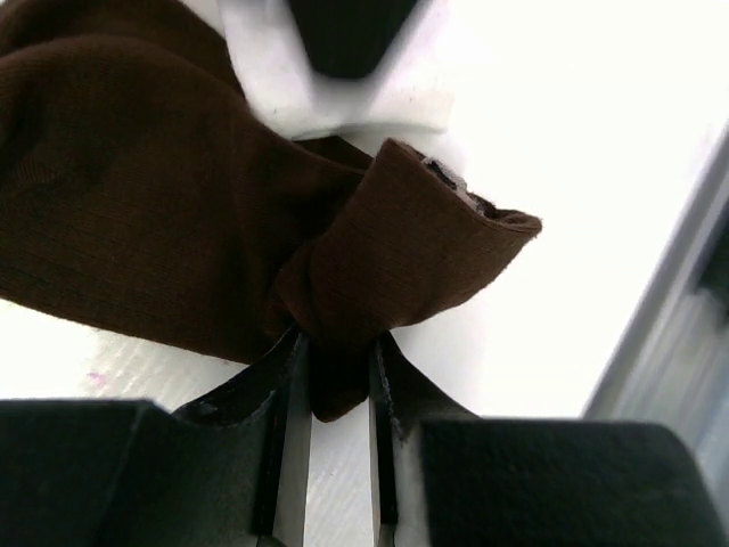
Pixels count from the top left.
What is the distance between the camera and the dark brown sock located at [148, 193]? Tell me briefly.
Close to 5.2 inches.
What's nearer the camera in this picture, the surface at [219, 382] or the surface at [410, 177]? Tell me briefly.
The surface at [410, 177] is nearer.
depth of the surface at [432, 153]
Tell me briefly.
Close to 6.9 inches.
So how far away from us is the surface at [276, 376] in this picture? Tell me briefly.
I'd estimate 3.7 inches.
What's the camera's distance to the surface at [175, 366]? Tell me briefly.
The depth is 5.7 inches.
